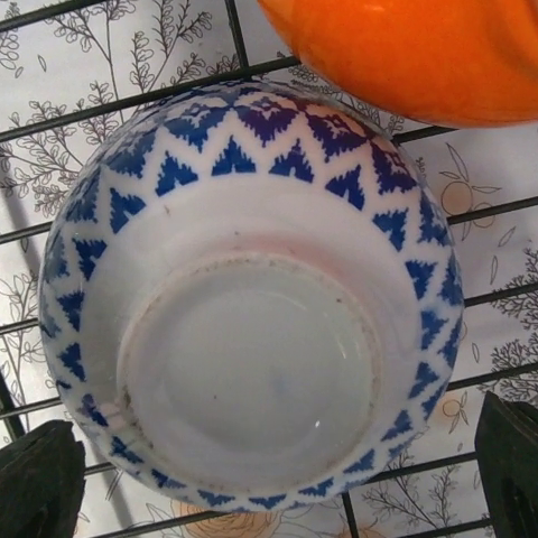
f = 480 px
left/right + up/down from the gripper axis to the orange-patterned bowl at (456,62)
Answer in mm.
To center the orange-patterned bowl at (456,62) on the tool axis, the gripper moves 30 mm right and 69 mm up.

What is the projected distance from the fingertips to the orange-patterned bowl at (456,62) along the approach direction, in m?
The forward offset of the orange-patterned bowl at (456,62) from the gripper's fingertips along the gripper's axis is 0.020 m.

